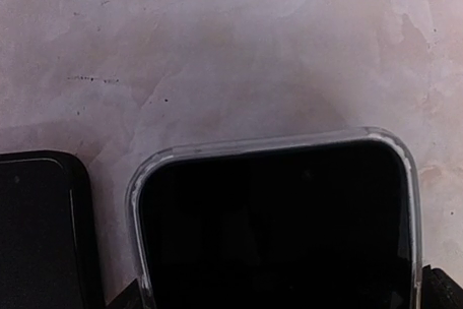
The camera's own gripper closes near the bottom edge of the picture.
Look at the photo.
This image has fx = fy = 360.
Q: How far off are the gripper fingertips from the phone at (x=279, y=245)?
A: roughly 0.8 in
